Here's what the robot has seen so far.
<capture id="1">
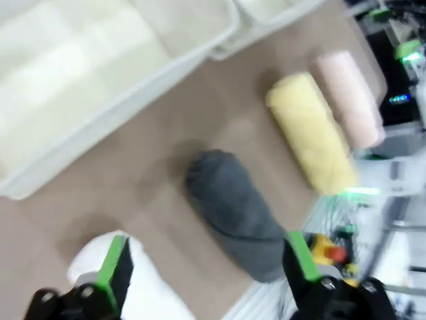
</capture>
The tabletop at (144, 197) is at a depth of 32.6 cm.
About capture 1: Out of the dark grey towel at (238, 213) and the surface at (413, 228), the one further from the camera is the surface at (413, 228).
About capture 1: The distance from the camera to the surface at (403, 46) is 124.4 cm.
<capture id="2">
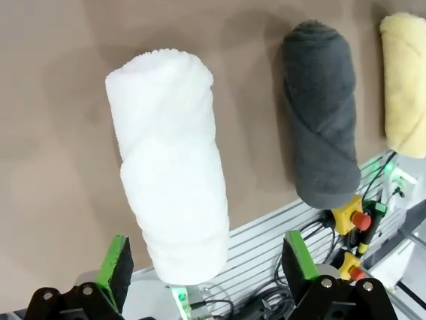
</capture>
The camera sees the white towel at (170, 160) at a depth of 19.1 cm.
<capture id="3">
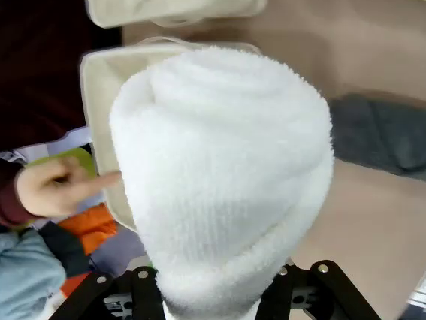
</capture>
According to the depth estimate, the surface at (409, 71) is 25.0 cm from the camera.
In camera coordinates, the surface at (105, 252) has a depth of 224.5 cm.
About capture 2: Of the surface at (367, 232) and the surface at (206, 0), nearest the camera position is the surface at (206, 0).
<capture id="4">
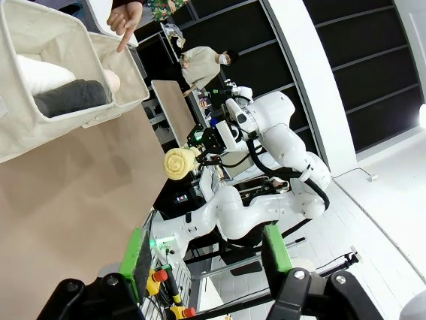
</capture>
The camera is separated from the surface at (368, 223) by 302.6 cm.
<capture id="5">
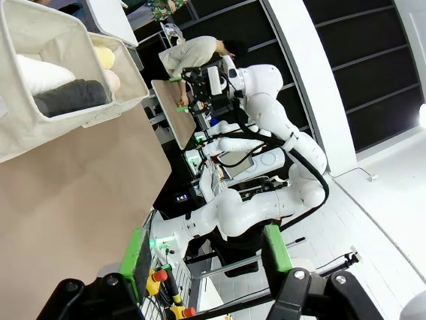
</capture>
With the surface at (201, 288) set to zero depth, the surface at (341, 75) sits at 270.1 cm.
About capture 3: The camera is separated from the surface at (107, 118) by 39.8 cm.
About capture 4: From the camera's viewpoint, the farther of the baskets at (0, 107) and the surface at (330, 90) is the surface at (330, 90).
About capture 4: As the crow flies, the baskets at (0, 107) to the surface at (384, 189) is 423.3 cm.
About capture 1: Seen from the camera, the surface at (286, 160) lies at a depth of 45.8 cm.
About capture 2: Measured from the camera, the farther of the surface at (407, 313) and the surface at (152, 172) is the surface at (407, 313).
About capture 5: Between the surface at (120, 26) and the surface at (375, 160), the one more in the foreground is the surface at (120, 26).
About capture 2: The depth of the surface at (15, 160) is 21.2 cm.
